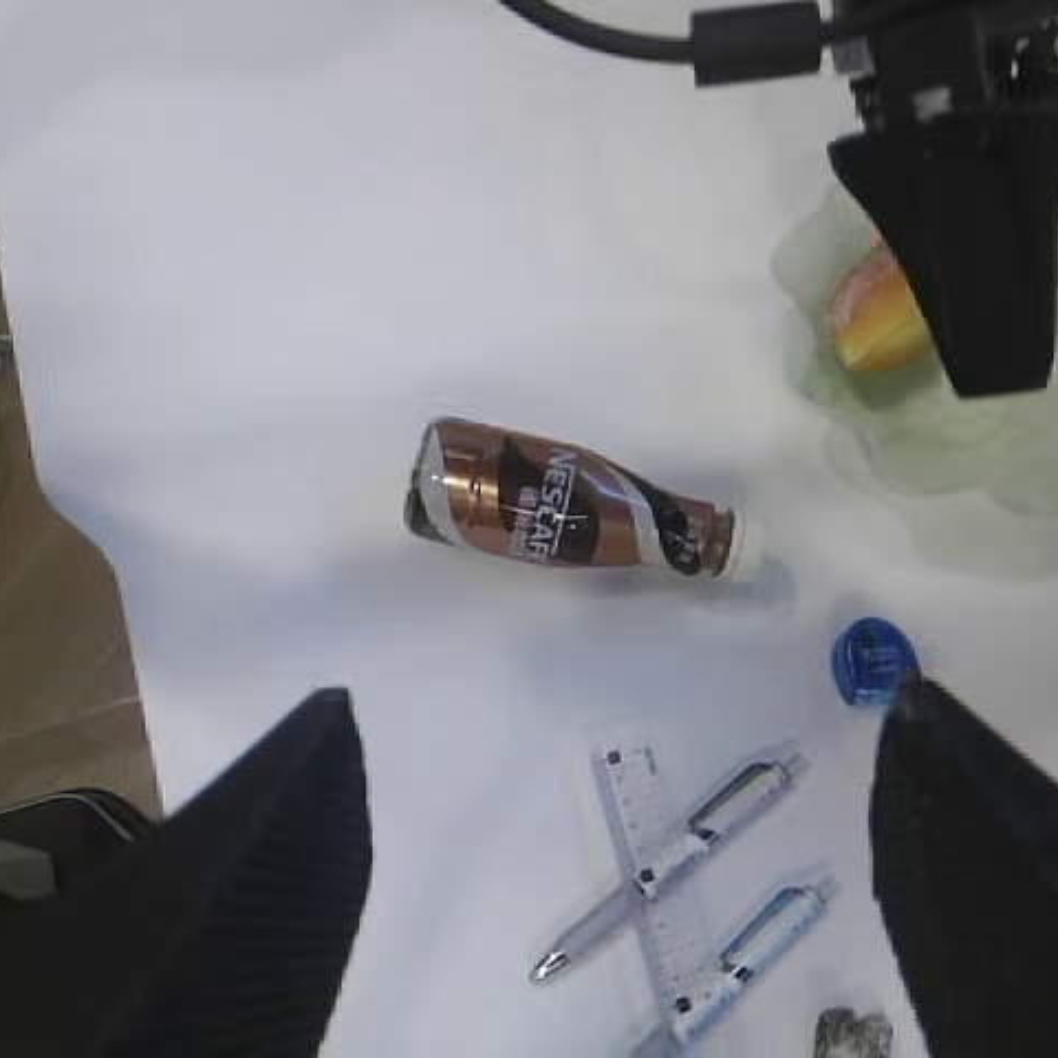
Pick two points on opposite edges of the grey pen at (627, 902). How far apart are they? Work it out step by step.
Physical size ≈ 13.7 cm
Edges: (540, 981), (782, 763)
Size in the image = √((782 − 540)² + (981 − 763)²) = 326 px
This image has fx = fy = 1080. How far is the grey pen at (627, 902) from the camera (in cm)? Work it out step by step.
Depth = focal length × physical size ÷ size in the image = 1080 × 13.7 ÷ 326 = 45.4 cm
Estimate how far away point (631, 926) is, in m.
0.451
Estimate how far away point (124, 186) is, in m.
0.602
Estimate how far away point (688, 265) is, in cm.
62.7
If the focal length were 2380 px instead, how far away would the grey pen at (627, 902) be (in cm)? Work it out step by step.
Depth = focal length × physical size ÷ size in the image = 2380 × 13.7 ÷ 326 = 100.0 cm
